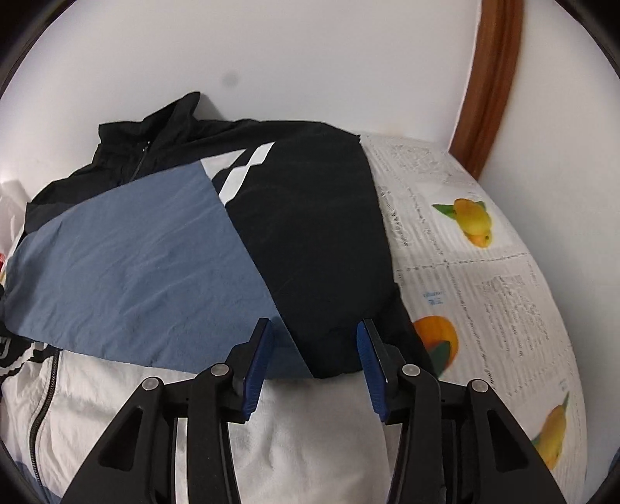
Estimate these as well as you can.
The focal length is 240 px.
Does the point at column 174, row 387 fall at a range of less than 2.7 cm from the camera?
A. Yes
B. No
B
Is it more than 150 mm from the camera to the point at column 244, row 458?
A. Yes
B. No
B
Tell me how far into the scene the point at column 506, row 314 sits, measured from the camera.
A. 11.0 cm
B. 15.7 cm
B
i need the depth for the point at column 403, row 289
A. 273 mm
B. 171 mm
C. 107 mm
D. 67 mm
B
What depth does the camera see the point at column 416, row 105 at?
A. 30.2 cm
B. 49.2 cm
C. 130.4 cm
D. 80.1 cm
A
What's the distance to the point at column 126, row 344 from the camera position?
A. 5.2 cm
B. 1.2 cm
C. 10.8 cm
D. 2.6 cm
C
